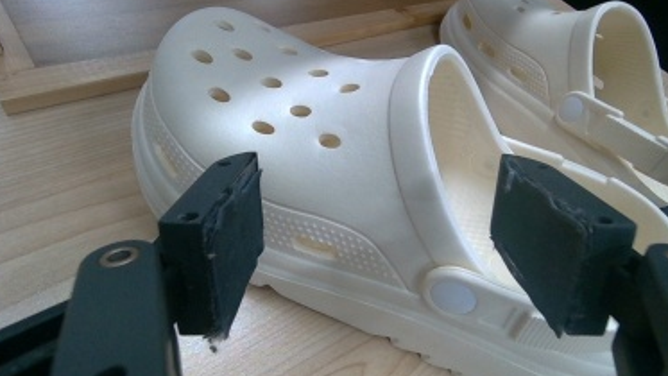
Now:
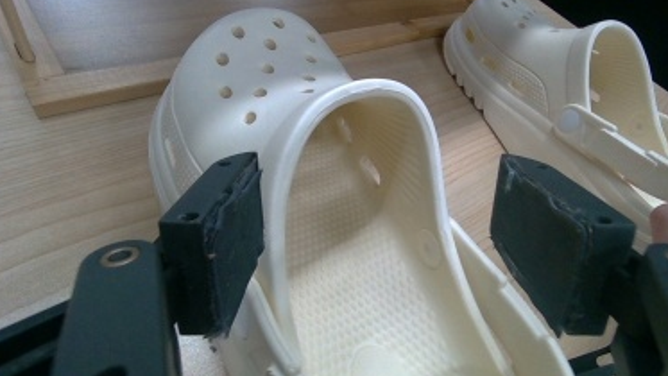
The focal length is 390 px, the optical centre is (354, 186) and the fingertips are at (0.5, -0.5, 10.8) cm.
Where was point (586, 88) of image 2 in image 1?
[589, 74]
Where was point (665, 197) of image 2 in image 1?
out of view
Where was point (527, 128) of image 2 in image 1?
[527, 117]
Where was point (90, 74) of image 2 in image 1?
[63, 67]
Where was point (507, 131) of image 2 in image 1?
[507, 121]
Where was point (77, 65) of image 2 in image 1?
[50, 58]
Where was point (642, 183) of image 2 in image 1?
[651, 170]
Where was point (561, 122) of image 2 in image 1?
[563, 110]
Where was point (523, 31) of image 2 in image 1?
[523, 15]
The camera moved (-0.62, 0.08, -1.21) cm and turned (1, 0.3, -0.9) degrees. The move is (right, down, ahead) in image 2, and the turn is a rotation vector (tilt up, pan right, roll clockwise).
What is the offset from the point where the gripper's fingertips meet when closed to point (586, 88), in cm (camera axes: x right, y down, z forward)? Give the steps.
Match in image 1: (589, 74)
Lens distortion: small
With the camera's turn undone = (589, 74) rotated by (-1, -0.3, 0.9) degrees = (587, 85)
Disparity in y = 85 − 88 = -3 px, too small to triangulate
Depth by eye ≈ 25.4 cm
Right of the camera = (x − centre x) × depth / focal length = (586 − 354) × 25.4 / 390 = 15.1 cm
Down from the camera = (y − centre y) × depth / focal length = (88 − 186) × 25.4 / 390 = -6.4 cm
Offset = (right, down, depth) − fingertips = (15.1, -6.4, 25.4) − (0.5, -0.5, 10.8) = (14.6, -5.9, 14.6) cm
If I closed now, would that point be between the fingertips? no
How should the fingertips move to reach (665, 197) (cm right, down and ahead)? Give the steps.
Match in image 1: out of view, so can't triangulate
Depth by eye ≈ 22.6 cm
Right of the camera ≈ 18.2 cm
Down from the camera ≈ 0.7 cm
Offset = (right, down, depth) − fingertips = (18.2, 0.7, 22.6) − (0.5, -0.5, 10.8) = (17.7, 1.2, 11.8) cm
If I closed now, would that point be between the fingertips? no
